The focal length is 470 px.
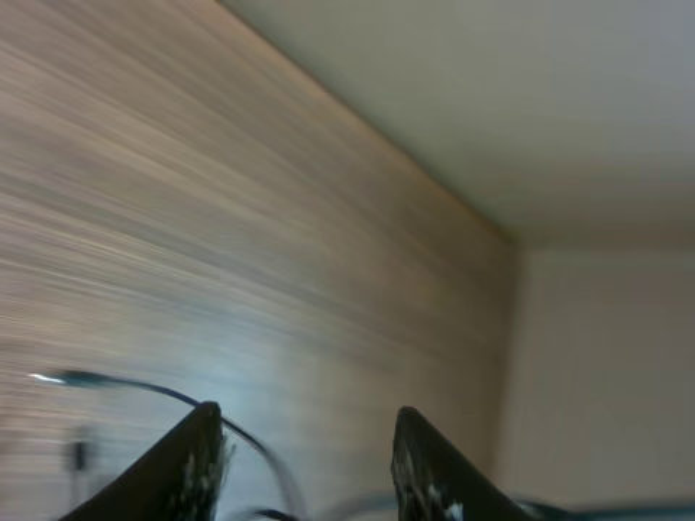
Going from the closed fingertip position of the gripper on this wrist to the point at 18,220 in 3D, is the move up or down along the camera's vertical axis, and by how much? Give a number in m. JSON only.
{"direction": "up", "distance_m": 0.061}

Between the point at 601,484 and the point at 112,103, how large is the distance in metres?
0.865

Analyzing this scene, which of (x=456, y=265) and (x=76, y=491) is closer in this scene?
(x=76, y=491)

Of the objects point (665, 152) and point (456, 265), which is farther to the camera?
point (456, 265)

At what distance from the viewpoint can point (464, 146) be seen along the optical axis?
61.1cm

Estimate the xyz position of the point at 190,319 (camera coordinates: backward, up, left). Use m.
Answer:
(-0.402, -0.051, 0.138)

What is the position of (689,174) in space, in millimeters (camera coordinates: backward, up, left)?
(-578, 101, -401)

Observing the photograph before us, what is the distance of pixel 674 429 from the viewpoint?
73.4 centimetres

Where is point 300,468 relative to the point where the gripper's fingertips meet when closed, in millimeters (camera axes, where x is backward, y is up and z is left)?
(-406, -190, 43)

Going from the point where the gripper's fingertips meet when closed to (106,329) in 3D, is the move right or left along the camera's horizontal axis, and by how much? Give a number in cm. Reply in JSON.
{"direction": "left", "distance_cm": 17.7}

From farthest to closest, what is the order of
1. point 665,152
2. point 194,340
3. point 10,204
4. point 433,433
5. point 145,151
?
point 665,152 > point 194,340 > point 145,151 > point 10,204 > point 433,433

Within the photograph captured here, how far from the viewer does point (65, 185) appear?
0.325 meters

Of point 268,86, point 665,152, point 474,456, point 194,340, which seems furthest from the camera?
point 474,456

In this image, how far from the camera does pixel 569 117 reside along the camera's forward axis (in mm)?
515

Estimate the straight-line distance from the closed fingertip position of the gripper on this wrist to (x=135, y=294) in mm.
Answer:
315

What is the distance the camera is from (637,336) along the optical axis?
2.612 feet

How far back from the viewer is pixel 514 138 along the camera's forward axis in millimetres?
570

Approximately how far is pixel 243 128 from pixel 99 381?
25.7 cm

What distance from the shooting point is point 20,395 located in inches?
11.94

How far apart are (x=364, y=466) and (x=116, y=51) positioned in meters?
0.519

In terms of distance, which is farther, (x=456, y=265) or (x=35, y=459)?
(x=456, y=265)

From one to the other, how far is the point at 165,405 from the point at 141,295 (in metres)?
0.096

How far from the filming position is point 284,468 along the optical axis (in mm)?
485

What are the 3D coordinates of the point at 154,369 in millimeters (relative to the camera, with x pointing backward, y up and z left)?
(-376, -90, 160)

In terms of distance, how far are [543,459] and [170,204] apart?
77.0 centimetres

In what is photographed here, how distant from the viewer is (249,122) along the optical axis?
0.447 meters

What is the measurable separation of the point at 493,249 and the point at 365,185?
0.362 metres
